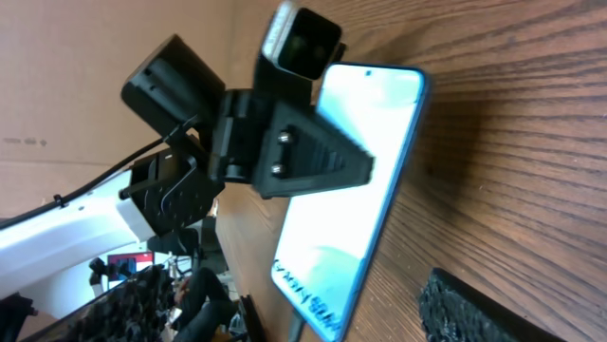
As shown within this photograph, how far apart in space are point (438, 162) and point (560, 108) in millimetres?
78

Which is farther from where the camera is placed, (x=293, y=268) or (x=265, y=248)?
(x=265, y=248)

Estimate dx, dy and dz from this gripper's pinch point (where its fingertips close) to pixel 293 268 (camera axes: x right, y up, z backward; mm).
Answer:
(-5, -29, -105)

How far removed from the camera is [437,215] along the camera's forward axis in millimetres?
221

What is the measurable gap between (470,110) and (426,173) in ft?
0.18

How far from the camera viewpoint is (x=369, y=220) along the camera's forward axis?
0.509ft

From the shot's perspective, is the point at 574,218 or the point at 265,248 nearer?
the point at 574,218

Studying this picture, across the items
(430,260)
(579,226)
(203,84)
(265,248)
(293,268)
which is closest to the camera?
(579,226)

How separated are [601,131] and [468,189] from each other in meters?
0.07

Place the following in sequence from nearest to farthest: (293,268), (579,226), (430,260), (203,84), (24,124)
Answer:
(579,226)
(293,268)
(430,260)
(203,84)
(24,124)

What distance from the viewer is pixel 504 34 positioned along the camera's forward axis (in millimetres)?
183

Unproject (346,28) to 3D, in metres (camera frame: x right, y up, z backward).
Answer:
(0.051, 0.155, -0.339)

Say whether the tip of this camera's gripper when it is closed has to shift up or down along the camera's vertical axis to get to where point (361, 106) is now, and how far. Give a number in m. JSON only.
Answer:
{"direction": "up", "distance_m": 0.069}

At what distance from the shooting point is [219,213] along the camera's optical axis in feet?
3.00

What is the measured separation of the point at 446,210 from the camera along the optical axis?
0.704 ft

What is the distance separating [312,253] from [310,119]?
0.08m

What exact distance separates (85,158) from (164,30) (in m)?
0.41

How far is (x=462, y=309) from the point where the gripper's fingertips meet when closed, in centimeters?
4.5

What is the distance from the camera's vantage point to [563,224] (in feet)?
0.50

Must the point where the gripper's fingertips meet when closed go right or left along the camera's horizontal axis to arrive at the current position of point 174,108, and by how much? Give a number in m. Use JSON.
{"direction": "left", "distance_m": 0.100}

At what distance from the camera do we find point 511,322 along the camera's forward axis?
0.06 meters

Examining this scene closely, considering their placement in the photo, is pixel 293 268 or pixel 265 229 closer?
pixel 293 268

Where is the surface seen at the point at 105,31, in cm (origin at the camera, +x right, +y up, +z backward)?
(-48.2, 34.0, -75.3)

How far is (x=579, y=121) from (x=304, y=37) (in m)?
0.16

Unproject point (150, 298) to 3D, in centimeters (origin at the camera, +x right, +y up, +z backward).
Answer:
(-3.9, -3.4, -8.0)

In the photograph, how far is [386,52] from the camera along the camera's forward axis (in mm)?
277

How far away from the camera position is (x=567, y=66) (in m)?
0.15
